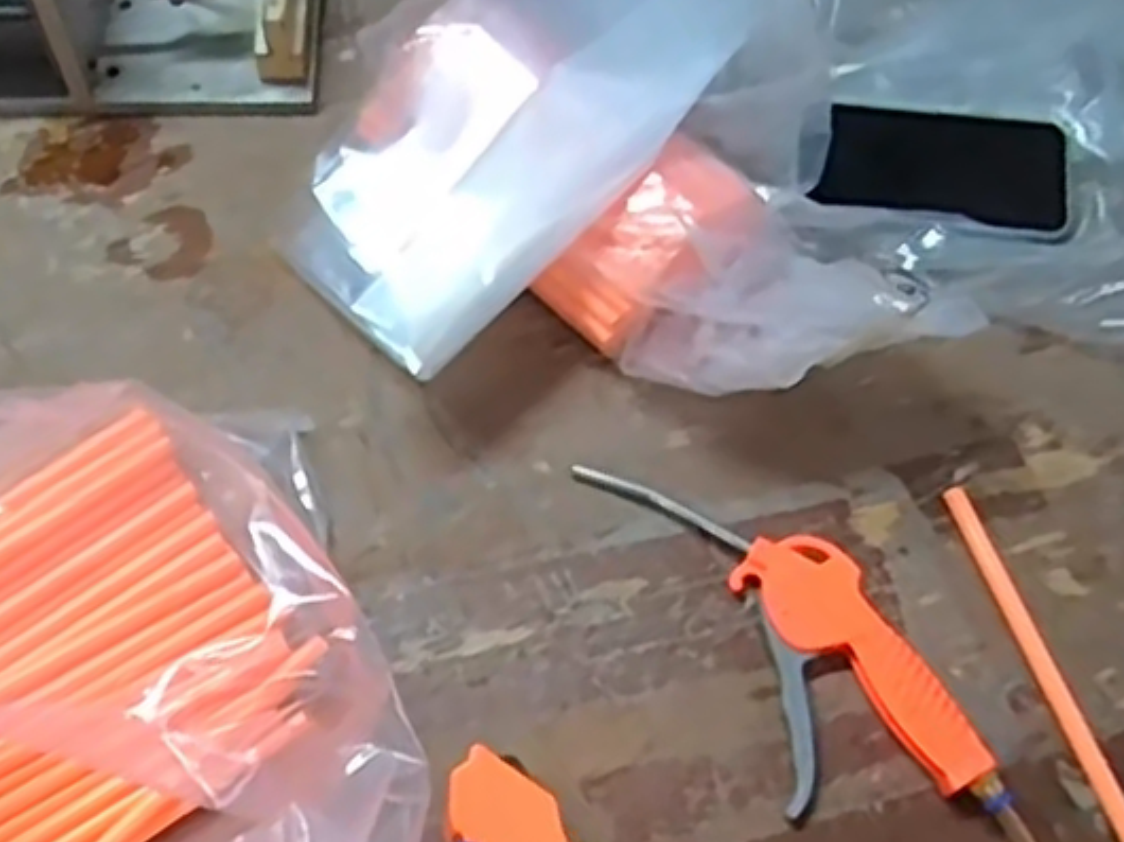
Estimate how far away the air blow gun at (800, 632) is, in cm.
60.2
